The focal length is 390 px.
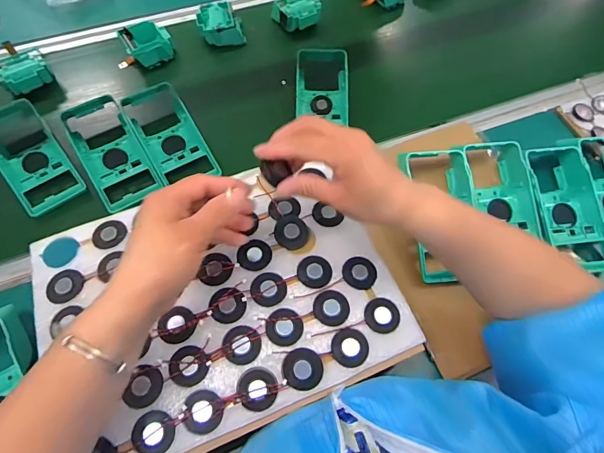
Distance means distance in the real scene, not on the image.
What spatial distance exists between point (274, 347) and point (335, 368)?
5.8 centimetres

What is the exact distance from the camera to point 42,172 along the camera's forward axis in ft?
1.85

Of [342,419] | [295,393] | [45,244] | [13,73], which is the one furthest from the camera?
[13,73]

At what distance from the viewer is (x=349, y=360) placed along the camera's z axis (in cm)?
35.1

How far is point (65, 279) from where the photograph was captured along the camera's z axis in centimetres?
38.0

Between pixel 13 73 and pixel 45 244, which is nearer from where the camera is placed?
pixel 45 244

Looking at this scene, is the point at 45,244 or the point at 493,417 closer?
the point at 493,417

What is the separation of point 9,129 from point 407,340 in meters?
0.67

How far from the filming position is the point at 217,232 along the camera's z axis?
1.066 ft

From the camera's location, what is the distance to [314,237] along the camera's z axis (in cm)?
40.9

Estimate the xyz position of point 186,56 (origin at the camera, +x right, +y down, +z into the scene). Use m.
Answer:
(-0.214, -0.316, 0.725)

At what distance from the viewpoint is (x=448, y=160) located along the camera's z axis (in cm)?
56.0

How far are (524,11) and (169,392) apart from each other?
44.77 inches

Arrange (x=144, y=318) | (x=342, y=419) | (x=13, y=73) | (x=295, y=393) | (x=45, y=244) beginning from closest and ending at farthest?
(x=144, y=318)
(x=342, y=419)
(x=295, y=393)
(x=45, y=244)
(x=13, y=73)

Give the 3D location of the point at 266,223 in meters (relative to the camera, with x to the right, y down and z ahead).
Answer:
(-0.037, -0.004, 0.415)

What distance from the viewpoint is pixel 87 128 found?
61.1 cm

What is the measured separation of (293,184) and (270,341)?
14.5 centimetres

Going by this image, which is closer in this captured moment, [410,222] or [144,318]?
[144,318]

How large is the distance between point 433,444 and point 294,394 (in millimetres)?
121

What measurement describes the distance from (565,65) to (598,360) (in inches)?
40.95

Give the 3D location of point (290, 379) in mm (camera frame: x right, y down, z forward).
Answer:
(-10, 134, 342)

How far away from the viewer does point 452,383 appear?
1.075 ft

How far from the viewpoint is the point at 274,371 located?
1.134ft
